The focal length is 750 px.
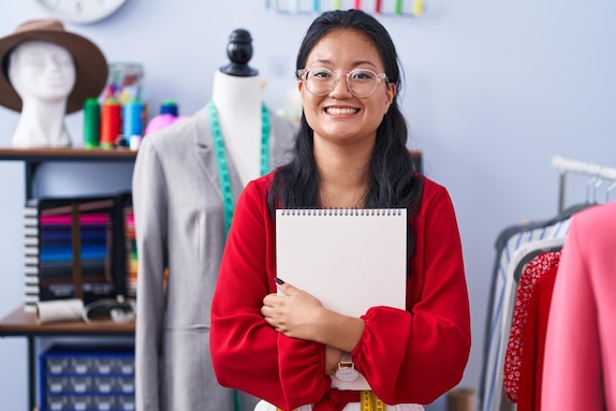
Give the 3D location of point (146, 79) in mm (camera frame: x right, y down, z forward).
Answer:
(-526, -409, 2424)

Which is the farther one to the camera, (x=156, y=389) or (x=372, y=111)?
(x=156, y=389)

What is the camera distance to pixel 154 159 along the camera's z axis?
1684 millimetres

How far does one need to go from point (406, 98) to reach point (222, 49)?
63cm

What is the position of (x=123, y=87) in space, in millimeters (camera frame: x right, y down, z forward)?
(-566, -363, 2289)

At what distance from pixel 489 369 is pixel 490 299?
0.25 meters

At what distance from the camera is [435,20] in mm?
2473

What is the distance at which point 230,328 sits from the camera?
1150 millimetres

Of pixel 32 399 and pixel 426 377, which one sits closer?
pixel 426 377

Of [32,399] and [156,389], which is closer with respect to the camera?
[156,389]

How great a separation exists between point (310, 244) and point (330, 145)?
18cm

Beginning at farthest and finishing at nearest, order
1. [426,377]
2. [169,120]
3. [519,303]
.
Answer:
[169,120] > [519,303] > [426,377]

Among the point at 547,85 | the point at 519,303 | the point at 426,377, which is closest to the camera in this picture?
the point at 426,377

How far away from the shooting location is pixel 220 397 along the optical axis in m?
1.69

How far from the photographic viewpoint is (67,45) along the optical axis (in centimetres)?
210

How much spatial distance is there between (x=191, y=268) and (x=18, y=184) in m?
1.07

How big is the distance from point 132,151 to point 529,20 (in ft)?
4.55

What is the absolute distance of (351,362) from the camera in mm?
1127

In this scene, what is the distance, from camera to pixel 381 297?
114 cm

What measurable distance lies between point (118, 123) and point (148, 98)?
283 mm

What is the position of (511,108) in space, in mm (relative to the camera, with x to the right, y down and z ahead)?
(688, -327, 2528)

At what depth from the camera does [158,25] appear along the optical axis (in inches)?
95.2

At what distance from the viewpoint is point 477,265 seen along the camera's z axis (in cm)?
257
